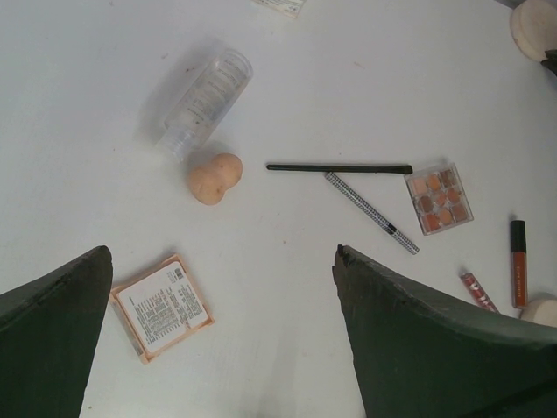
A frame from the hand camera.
Input: Tell me whether the square beige compact at (160, 308) needs to go down or up in the image to reach the square peach compact at (433, 183).
Output: up
Input: which way should the square peach compact at (433, 183) move sideways to be horizontally centered in the image? one word please.
Output: left
Input: So in this frame, is the gripper off to the left or the right of the square beige compact at (160, 308)?
Output: right
Input: Will moving the gripper forward by 50 cm overshoot the square peach compact at (433, 183) at the fingertips?
Output: yes
